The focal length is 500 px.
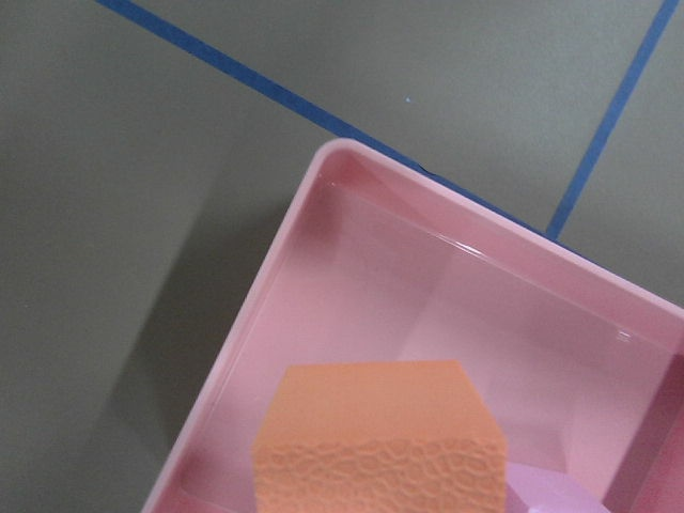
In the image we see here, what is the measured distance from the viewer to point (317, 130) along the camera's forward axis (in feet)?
1.01

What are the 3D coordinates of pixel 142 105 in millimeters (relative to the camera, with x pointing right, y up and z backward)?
(-120, 92, -298)

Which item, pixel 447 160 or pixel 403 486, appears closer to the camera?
pixel 403 486

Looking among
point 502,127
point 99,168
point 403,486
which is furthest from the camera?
point 502,127

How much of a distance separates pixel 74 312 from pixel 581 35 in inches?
14.37

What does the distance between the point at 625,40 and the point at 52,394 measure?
42.9 centimetres

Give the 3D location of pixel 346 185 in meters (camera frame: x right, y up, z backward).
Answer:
(0.003, 0.045, -0.308)

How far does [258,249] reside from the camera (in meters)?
0.31

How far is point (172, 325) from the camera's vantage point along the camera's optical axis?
1.004 feet

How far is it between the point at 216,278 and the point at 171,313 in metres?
0.04

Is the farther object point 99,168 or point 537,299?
point 537,299

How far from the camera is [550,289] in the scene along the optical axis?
323 millimetres

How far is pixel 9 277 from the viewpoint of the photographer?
29.7cm

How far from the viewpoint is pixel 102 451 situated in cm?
30.7

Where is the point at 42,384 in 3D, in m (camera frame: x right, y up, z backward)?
(-0.183, -0.077, -0.302)

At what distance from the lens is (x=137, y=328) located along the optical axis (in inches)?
11.99

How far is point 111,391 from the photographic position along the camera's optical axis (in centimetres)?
30.6

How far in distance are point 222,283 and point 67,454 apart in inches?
5.61

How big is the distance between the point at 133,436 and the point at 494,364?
23.4cm

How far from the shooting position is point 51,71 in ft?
0.96

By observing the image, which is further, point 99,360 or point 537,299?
point 537,299

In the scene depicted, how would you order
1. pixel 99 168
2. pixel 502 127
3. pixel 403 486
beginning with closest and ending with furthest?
pixel 403 486 → pixel 99 168 → pixel 502 127

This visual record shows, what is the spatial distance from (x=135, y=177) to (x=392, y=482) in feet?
0.75
